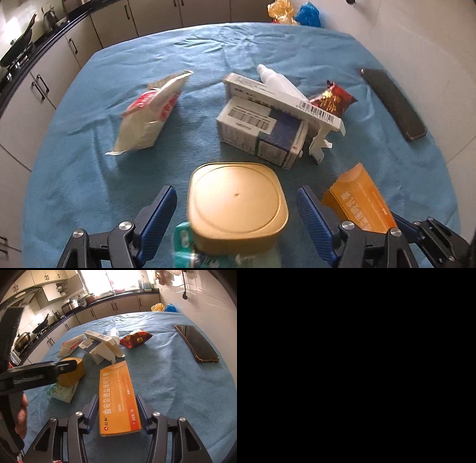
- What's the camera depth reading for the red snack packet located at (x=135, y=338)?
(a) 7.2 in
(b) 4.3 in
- a
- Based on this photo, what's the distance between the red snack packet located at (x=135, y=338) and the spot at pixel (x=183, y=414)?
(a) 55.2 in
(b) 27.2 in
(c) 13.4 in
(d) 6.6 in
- d
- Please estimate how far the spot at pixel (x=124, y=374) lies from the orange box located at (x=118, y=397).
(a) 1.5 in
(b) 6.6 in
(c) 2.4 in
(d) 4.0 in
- a
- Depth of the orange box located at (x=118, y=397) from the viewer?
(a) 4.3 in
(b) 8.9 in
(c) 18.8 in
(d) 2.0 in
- a
